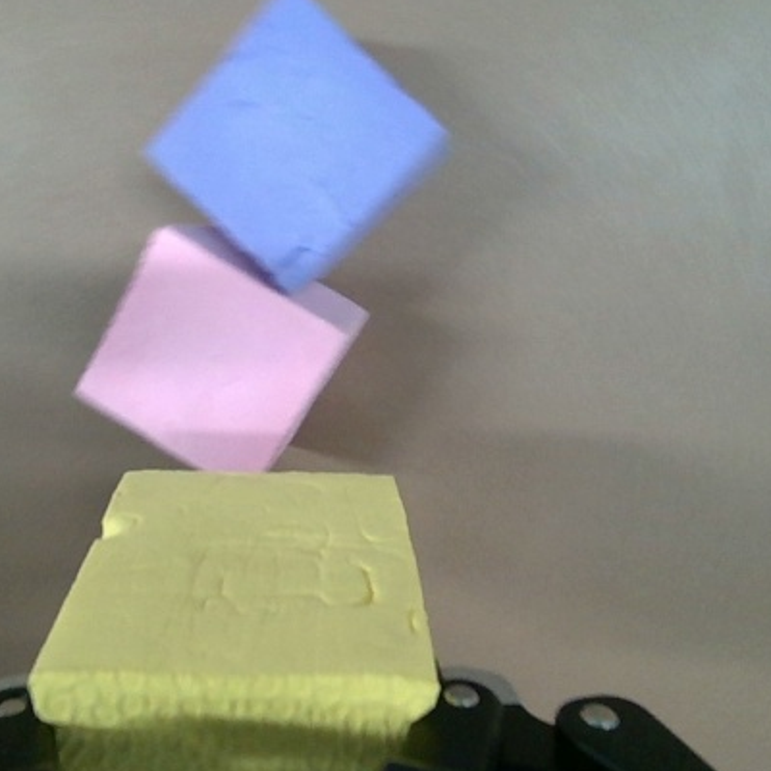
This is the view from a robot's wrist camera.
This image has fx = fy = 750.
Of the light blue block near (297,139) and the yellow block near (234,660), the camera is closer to the yellow block.
